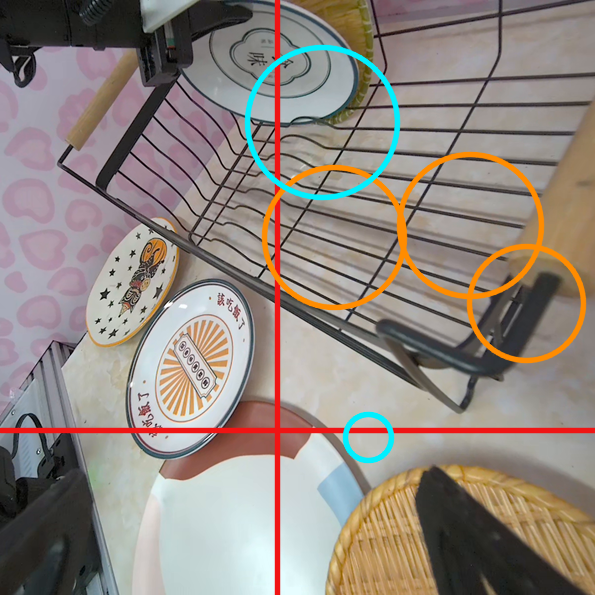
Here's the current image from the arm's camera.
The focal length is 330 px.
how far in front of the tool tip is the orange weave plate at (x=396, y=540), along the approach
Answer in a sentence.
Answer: Along where the gripper points, the separation between its tips and the orange weave plate at (x=396, y=540) is 6.5 centimetres.
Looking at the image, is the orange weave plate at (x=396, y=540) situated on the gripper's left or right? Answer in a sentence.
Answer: Compared with the jaws, the orange weave plate at (x=396, y=540) is off to the right.
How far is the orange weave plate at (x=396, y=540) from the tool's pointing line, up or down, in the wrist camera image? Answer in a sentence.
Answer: In the wrist camera image, the vertical offset of the orange weave plate at (x=396, y=540) from the gripper's pointing line is 14.2 centimetres down.
